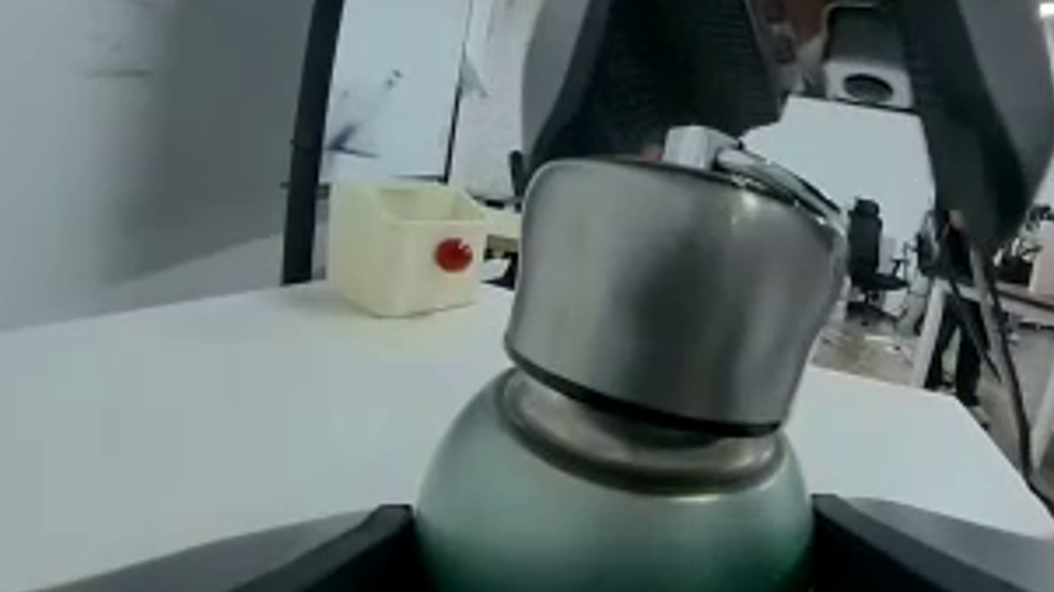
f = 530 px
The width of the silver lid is 4.9 cm.
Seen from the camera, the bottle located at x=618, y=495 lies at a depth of 7.7 cm.
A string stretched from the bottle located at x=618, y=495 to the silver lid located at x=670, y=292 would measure 3.3 cm.
